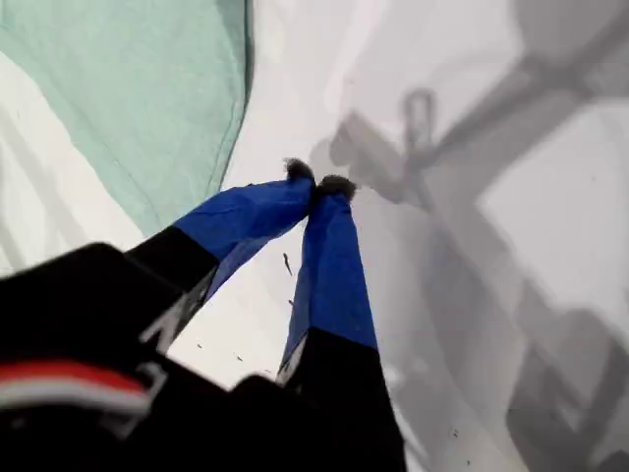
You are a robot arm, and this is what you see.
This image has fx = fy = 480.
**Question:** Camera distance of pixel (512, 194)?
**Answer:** about 5.6 inches

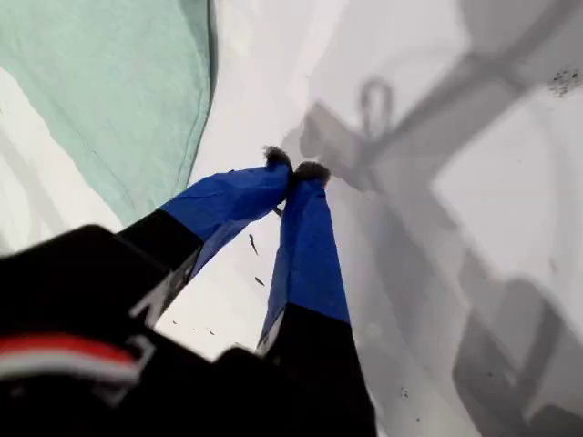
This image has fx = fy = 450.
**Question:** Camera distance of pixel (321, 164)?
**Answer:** about 7.1 inches

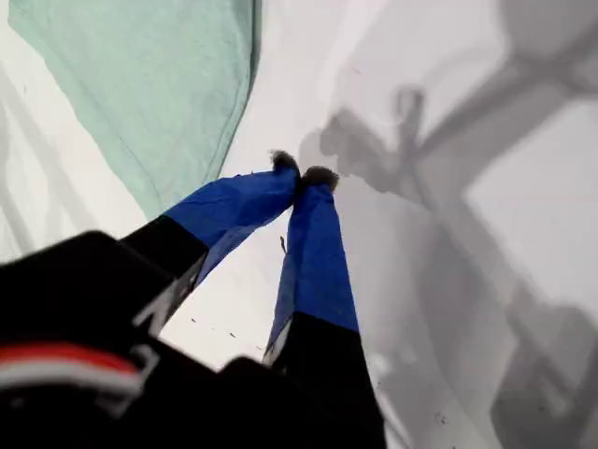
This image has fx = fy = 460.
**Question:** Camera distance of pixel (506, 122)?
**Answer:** about 5.2 inches

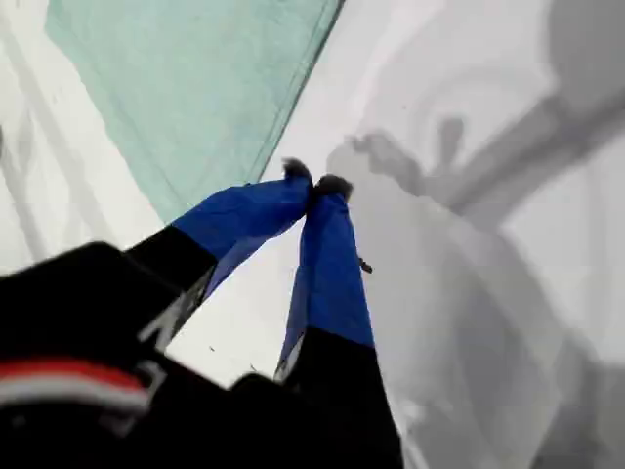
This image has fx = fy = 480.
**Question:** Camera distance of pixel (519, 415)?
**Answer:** about 6.3 inches

